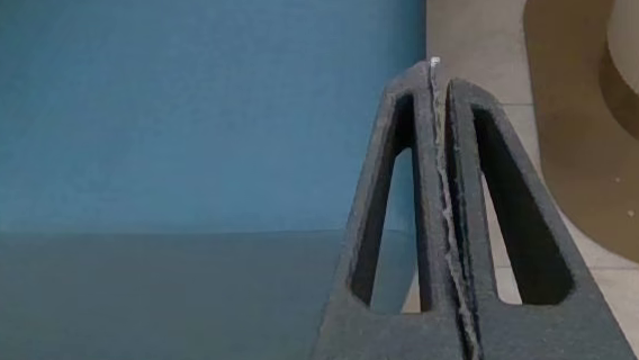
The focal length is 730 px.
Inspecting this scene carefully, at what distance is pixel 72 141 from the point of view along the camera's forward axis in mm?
673

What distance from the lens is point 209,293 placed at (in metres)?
0.67

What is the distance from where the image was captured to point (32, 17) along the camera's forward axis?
79.9cm

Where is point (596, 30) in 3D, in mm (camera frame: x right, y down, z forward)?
(547, -294, 1409)

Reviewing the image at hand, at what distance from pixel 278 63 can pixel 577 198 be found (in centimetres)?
66.1

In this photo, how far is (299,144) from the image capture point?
0.65 metres

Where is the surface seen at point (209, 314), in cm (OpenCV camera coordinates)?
(-10.3, 12.5, 70.4)

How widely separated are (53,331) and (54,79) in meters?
0.25

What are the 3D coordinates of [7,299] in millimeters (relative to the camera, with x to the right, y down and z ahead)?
(-290, 110, 709)

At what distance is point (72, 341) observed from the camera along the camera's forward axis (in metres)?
0.76

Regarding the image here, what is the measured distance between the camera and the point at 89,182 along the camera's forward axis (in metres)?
0.64

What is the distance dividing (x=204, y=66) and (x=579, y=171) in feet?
2.40

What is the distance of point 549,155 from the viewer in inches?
48.22

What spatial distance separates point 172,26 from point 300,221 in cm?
29.1

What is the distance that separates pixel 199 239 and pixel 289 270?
8.3cm

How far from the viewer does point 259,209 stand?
606mm

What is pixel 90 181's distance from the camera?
639 millimetres

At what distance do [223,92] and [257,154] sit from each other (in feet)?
0.29
